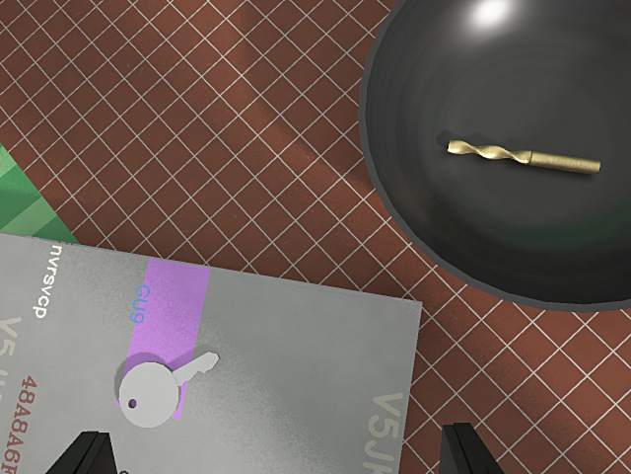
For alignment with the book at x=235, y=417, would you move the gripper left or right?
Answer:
left
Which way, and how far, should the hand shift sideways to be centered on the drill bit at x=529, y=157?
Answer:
10 centimeters right
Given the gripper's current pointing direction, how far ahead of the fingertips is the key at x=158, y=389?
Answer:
around 10 centimeters
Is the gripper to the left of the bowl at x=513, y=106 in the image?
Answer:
yep
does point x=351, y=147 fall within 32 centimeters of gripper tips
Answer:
yep
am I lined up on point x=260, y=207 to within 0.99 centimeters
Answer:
nope
